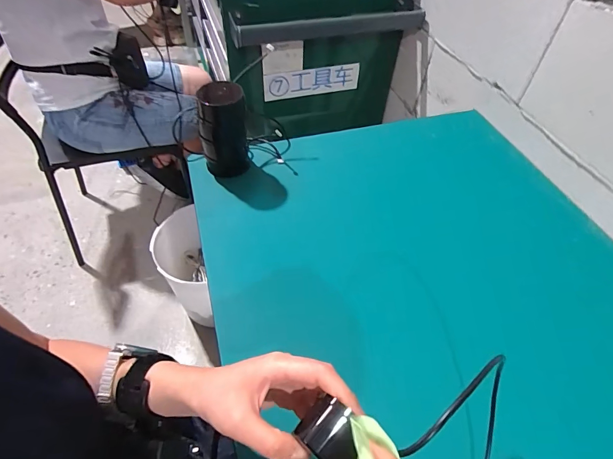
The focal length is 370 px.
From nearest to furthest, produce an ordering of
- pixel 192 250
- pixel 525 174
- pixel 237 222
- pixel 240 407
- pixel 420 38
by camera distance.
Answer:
pixel 240 407 < pixel 237 222 < pixel 525 174 < pixel 420 38 < pixel 192 250

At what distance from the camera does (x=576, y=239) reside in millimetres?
573

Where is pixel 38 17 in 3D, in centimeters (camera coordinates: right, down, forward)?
(-65.9, -52.1, 91.1)

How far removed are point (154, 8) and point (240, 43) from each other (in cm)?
196.4

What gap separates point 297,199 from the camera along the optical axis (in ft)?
2.010

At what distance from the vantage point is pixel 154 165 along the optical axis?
139.2cm

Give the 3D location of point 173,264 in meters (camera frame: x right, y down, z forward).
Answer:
(-0.436, 0.116, 1.217)

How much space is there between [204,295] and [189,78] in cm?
79.8

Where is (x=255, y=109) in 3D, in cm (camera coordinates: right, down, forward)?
(-14.4, -33.6, 103.9)

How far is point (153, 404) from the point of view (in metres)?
0.319

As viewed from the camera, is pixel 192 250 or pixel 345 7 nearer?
pixel 345 7

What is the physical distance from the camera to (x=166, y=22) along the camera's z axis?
2431mm

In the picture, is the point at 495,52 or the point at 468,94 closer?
the point at 495,52

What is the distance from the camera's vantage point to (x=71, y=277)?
4.429ft

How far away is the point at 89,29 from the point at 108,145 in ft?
0.990

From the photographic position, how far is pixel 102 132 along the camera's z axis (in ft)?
3.437

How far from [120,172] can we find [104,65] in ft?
2.493

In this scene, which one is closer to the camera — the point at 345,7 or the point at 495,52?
the point at 495,52

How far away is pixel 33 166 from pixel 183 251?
1044 mm

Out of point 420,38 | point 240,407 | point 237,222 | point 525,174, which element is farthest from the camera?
point 420,38

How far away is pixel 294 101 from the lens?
1.036 m

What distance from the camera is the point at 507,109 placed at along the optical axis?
0.708m

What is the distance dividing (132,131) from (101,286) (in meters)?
0.603
